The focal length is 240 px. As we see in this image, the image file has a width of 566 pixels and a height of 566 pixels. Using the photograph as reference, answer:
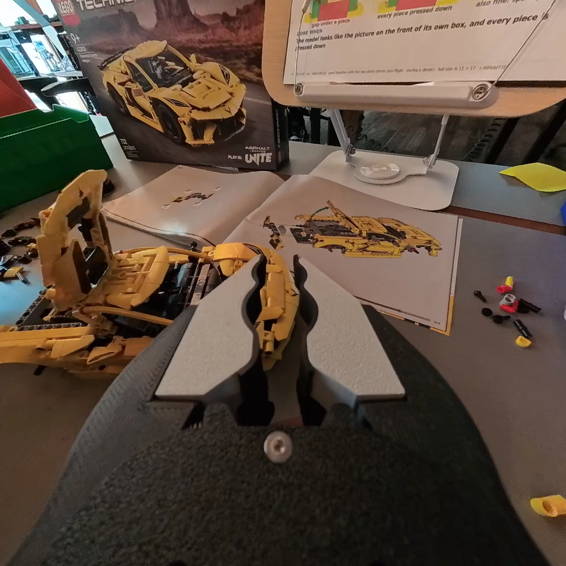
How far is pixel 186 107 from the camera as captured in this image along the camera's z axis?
42.8cm

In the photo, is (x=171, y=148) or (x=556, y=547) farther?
(x=171, y=148)

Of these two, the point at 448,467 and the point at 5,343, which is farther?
the point at 5,343

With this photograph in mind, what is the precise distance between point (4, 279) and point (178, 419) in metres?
0.43

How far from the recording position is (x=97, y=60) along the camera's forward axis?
1.401 ft

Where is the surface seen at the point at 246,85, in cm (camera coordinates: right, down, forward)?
(-5.8, -31.0, 37.2)

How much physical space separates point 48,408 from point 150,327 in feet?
0.35

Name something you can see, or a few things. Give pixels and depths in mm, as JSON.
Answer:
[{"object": "green bin", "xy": [45, 152], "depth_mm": 447}, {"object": "open instruction book", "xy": [352, 254], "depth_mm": 283}, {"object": "grey table", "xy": [489, 398], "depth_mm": 173}, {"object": "white stand", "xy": [388, 177], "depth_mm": 384}, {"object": "lego car", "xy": [128, 294], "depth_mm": 182}]

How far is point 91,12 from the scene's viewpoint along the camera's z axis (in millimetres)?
380

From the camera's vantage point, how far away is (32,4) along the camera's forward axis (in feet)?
10.52

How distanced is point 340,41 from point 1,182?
0.59 metres

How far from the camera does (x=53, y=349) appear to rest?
7.06 inches

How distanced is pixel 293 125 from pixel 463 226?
222.6cm

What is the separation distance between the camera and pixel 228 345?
0.08 meters

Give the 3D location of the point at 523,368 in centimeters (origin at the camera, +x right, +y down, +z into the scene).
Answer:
(18.7, 6.6, 18.4)

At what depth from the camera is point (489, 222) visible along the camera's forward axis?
0.30m

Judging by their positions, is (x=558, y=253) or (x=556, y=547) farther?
(x=558, y=253)

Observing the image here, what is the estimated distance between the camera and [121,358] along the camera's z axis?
0.605ft
